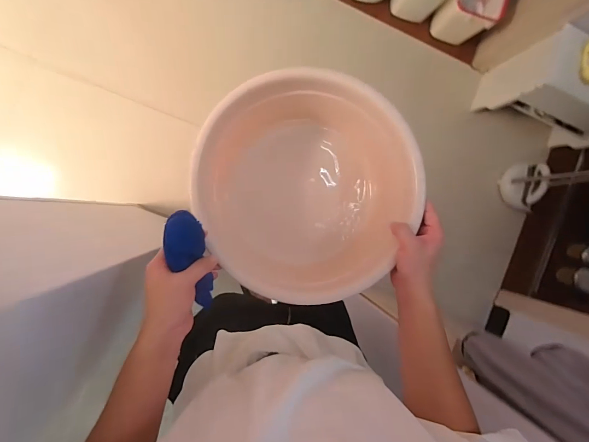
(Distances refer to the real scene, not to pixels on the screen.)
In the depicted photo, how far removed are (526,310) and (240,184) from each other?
149.3 cm

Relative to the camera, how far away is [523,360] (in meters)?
0.552

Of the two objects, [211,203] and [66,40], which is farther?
[66,40]

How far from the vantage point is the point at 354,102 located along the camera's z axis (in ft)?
1.669

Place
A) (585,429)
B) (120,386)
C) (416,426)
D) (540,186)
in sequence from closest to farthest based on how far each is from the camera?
(416,426) → (120,386) → (585,429) → (540,186)

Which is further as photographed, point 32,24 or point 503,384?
point 32,24

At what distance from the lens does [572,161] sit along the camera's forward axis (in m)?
1.688

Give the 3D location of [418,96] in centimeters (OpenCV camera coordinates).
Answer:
(72.1, -73.2, 189.9)

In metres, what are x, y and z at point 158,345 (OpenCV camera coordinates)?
(-0.171, 0.157, 0.408)

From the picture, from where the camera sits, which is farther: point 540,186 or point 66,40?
point 66,40

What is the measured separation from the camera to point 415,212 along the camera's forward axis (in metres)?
0.497

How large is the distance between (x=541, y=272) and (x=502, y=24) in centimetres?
115.6

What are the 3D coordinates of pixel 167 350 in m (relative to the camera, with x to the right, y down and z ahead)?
(-0.164, 0.165, 0.415)

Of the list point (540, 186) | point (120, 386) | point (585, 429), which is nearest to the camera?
point (120, 386)

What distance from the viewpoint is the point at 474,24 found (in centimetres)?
138.0

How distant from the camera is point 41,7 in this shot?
1.693 metres

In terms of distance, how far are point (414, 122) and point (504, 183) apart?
697 mm

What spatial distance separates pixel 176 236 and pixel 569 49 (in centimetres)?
153.7

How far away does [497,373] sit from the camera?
0.572 meters

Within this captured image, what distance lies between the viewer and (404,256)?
47.3 centimetres

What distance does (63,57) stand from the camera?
1841 millimetres

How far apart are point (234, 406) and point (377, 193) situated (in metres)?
0.418

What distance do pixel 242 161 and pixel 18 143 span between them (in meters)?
1.827
